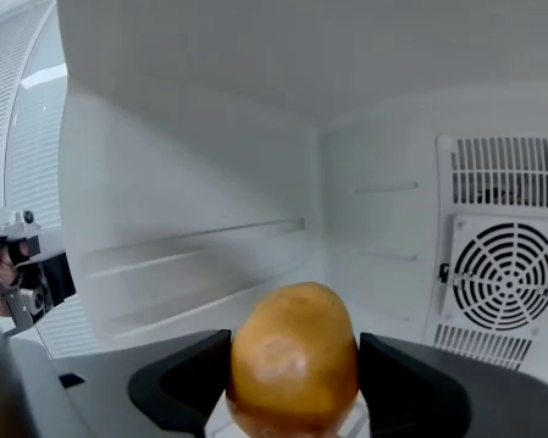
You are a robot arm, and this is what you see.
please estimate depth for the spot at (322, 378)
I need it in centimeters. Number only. 5.3
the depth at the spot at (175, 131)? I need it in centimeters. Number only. 10.9
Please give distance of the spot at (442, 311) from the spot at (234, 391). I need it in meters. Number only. 0.160
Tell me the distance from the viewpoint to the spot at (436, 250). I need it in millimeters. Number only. 109
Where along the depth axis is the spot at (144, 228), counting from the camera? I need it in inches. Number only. 3.9
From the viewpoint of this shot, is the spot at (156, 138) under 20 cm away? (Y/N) Y
